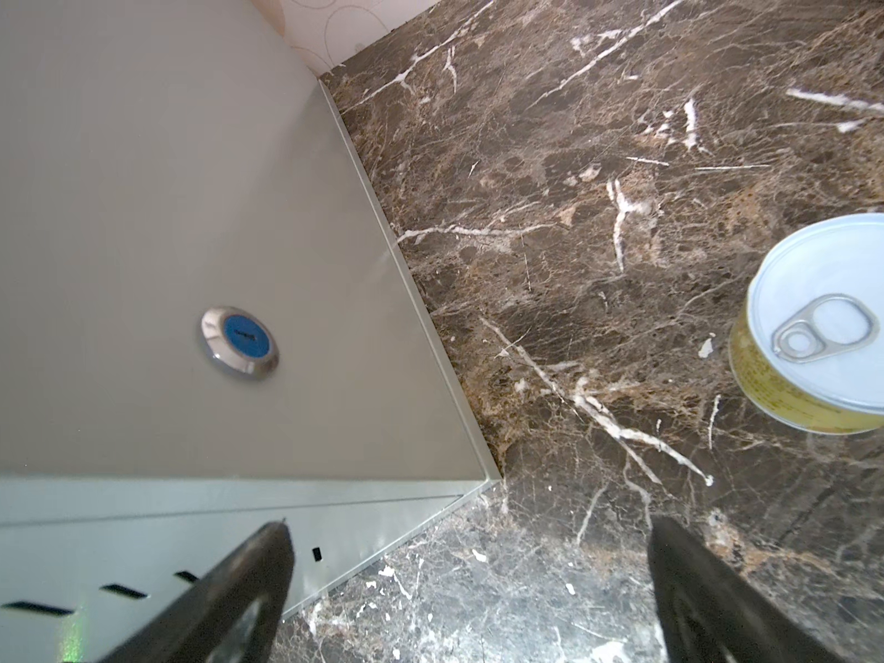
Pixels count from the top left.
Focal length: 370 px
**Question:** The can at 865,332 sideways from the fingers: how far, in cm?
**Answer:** right by 15.1

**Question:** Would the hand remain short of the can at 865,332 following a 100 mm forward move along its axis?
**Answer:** no

